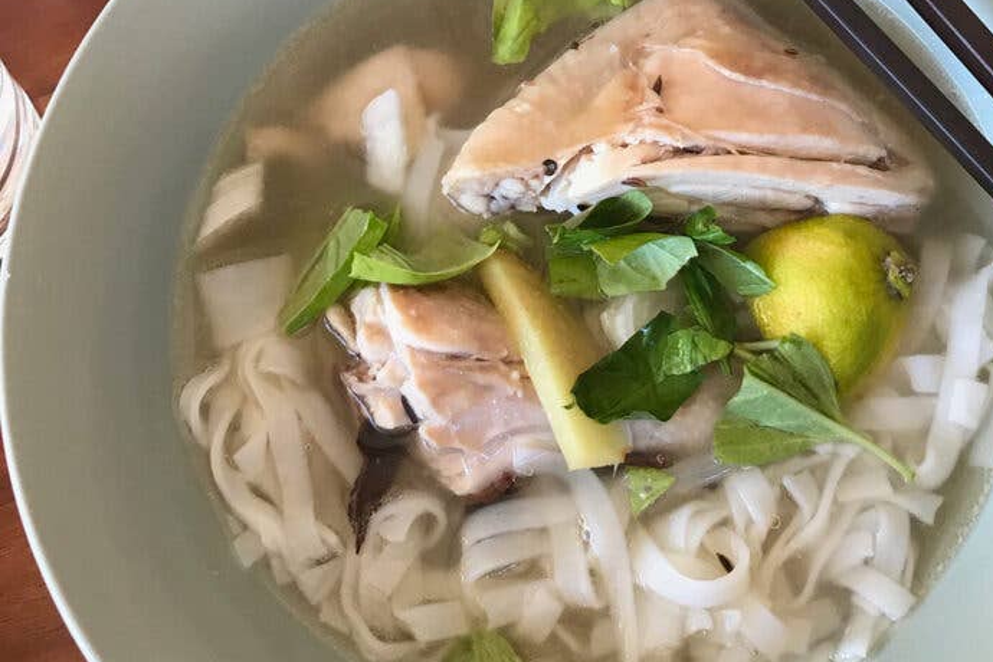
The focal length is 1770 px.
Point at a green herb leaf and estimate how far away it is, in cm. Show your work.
Location: (787, 410)
Endpoints: (727, 405), (908, 466)
Apparent size = √((908 − 727)² + (466 − 405)²) = 191 px
Physical size ≈ 4.0 cm
Depth = focal length × physical size ÷ apparent size = 1770 × 4.0 ÷ 191 = 37.1 cm
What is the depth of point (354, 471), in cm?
37.6
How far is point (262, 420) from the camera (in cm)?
37.2
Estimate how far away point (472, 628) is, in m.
0.361
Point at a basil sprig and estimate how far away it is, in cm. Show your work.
Location: (652, 259)
Endpoints: (549, 235), (770, 279)
Apparent size = √((770 − 549)² + (279 − 235)²) = 225 px
Physical size ≈ 4.8 cm
Depth = focal length × physical size ÷ apparent size = 1770 × 4.8 ÷ 225 = 37.8 cm
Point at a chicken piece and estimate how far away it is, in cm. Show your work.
Location: (690, 124)
Endpoints: (487, 120), (907, 138)
Apparent size = √((907 − 487)² + (138 − 120)²) = 420 px
Physical size ≈ 9.2 cm
Depth = focal length × physical size ÷ apparent size = 1770 × 9.2 ÷ 420 = 38.8 cm
